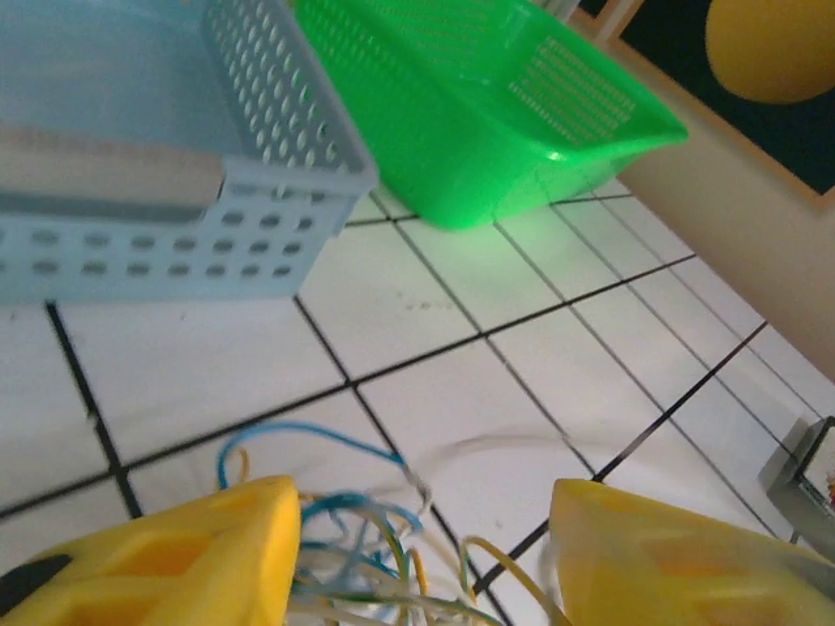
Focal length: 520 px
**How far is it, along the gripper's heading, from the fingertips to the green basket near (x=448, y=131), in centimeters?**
24.1 centimeters

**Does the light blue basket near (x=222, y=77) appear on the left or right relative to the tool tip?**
left

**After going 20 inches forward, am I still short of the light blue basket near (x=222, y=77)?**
nope

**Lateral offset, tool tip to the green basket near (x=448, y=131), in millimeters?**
right by 16 millimeters

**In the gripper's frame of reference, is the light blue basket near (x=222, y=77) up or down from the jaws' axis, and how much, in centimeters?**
up by 6.3 centimeters

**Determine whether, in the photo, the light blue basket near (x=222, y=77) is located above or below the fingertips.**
above

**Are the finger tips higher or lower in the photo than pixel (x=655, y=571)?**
higher

